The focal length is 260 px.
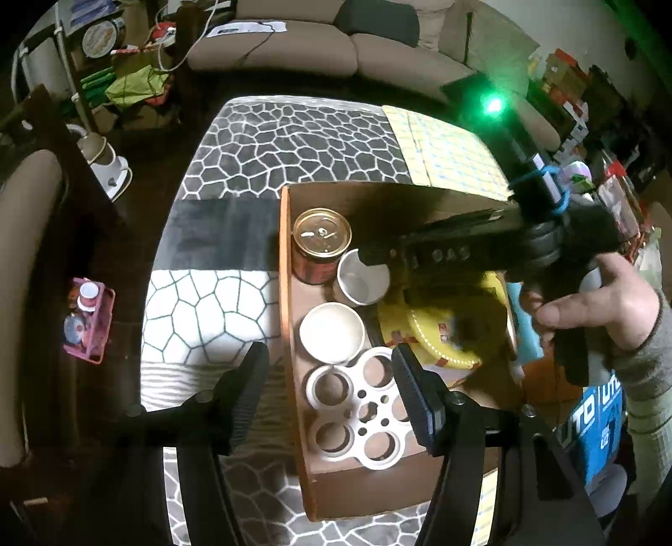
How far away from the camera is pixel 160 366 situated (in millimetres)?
199

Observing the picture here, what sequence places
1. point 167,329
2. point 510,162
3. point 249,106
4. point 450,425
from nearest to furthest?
point 450,425
point 510,162
point 167,329
point 249,106

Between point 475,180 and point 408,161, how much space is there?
14.3 centimetres

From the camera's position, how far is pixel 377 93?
30.47 inches

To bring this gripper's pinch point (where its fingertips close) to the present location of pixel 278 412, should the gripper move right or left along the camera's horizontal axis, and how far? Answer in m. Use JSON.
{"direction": "left", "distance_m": 0.046}

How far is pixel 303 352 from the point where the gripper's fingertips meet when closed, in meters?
0.108

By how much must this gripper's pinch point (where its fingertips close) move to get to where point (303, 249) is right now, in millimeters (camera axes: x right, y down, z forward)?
(-22, -58, 76)

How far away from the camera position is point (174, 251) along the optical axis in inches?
9.67

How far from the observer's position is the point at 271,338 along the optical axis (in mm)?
233

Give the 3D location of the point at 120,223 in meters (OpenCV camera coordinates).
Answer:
(-0.716, -0.191, 0.654)

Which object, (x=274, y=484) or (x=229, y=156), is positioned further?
(x=229, y=156)

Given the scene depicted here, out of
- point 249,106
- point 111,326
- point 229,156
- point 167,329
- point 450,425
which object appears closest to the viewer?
point 450,425

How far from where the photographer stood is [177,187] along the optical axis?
764 mm

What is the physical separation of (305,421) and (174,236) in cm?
23.6

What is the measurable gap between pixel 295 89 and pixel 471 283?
2.974 ft

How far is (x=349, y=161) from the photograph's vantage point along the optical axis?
1.134 ft

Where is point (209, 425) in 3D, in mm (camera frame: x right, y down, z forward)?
(-35, 42, 60)

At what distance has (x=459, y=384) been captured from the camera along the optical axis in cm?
23.9

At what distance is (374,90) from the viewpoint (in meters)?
0.764

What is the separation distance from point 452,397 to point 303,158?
341 mm

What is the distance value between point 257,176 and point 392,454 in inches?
13.63

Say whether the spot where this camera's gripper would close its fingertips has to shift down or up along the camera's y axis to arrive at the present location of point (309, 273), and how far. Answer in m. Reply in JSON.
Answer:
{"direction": "up", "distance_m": 0.040}

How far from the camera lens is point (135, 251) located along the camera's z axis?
636 mm

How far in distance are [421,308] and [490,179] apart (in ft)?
1.248

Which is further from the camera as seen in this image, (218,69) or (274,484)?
(218,69)

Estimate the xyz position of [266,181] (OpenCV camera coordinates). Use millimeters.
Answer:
(-81, -123, 304)

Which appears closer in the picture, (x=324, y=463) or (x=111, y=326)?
(x=324, y=463)
